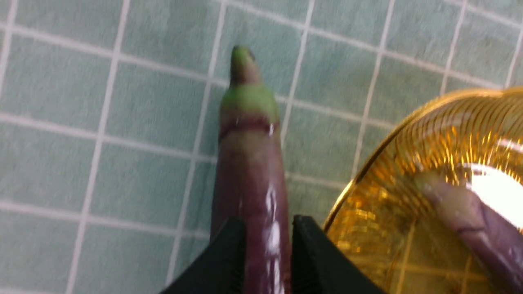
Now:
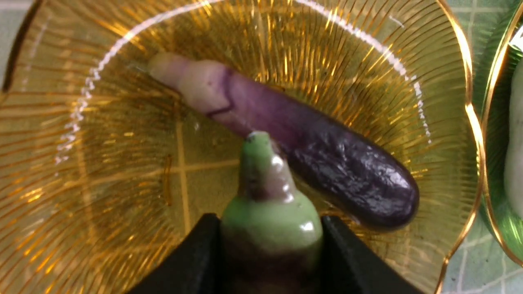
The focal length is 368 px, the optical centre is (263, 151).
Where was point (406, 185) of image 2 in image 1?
out of view
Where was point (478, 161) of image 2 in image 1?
out of view
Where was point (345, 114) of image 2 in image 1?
out of view
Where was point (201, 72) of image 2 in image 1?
[464, 195]
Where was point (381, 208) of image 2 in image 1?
out of view
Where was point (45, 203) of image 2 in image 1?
hidden
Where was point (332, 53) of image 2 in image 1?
out of view
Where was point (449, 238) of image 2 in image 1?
out of view
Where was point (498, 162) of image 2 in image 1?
out of view
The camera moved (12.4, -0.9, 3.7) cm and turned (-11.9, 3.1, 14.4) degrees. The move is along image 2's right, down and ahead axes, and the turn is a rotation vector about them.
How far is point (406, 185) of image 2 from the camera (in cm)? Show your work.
Same point in image 1: out of view, so can't triangulate
Depth by eye ≈ 20.0 cm
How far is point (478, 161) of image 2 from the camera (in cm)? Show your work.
Same point in image 1: out of view, so can't triangulate
Depth by eye ≈ 21.6 cm
